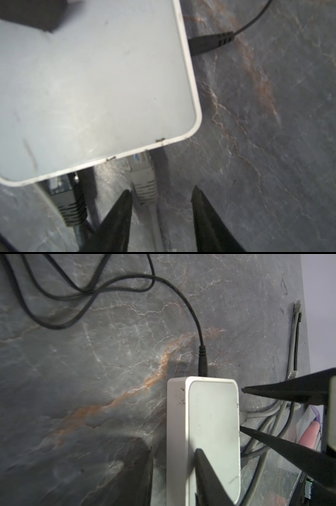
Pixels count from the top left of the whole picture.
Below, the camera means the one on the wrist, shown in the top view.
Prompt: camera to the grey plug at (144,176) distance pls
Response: 8.8 cm.

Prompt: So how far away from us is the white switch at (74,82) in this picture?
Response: 7.0 cm.

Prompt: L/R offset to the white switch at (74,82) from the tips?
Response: Left 3.9 cm.

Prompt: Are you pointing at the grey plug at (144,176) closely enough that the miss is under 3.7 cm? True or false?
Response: True.

